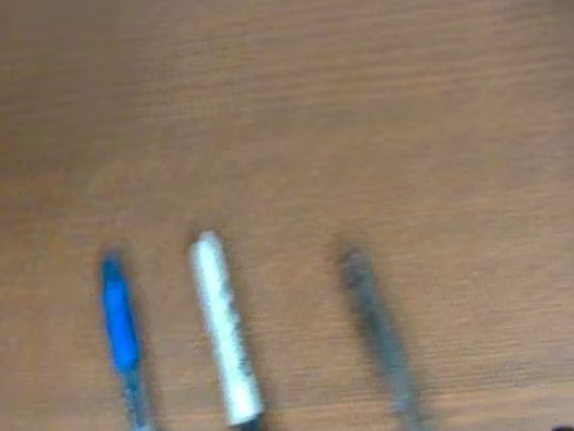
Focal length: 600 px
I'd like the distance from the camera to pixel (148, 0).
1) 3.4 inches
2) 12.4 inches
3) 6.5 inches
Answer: 2
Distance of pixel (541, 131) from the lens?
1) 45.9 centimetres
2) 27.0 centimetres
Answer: 2
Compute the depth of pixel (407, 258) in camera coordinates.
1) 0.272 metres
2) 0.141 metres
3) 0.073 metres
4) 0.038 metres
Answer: 1
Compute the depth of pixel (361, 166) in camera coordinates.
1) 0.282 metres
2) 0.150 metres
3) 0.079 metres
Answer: 1
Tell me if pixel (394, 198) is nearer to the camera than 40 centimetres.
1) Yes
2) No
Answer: 1
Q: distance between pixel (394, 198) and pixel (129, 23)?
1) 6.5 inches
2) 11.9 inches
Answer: 1
